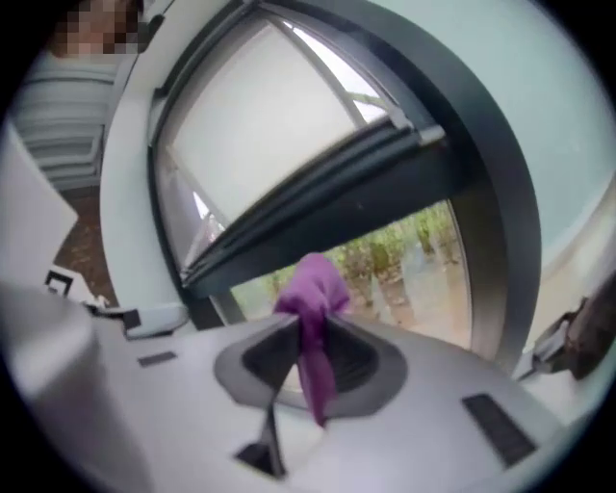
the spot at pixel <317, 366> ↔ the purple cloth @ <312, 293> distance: 63 millimetres
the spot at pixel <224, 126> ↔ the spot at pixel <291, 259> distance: 655 millimetres
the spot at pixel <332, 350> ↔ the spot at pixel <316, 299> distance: 40 millimetres
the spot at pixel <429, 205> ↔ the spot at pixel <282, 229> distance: 227 millimetres
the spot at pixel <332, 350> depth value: 91 millimetres
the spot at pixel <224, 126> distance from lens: 464 millimetres
